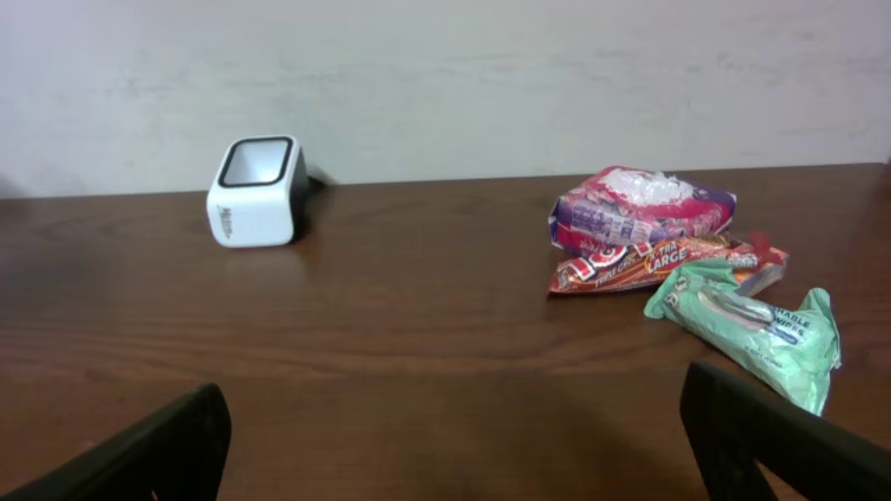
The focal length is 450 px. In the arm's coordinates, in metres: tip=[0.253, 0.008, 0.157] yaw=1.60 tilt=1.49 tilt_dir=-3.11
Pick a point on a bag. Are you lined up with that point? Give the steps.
Bag: pixel (643, 206)
Where the gripper would land, going straight down: below the picture
Offset right in the picture: about 0.164 m
Offset up in the picture: about 0.285 m
Picture right, in the arm's axes = (cos(yaw), sin(yaw)) = (cos(1.60), sin(1.60)) = (-0.029, 1.000)
Picture up, in the arm's axes = (-sin(yaw), cos(yaw)) = (-1.000, -0.029)
Move = offset right * picture right + offset up * picture up = 0.164 * (-0.029, 1.000) + 0.285 * (-1.000, -0.029) = (-0.290, 0.156) m
Goal = tip + move = (0.253, 0.008) + (-0.290, 0.156) = (-0.037, 0.164) m
Length of the move = sqrt((-0.290)^2 + 0.156^2) = 0.329 m
Lined up (within 0.02 m)? 0.329 >= 0.02, so no
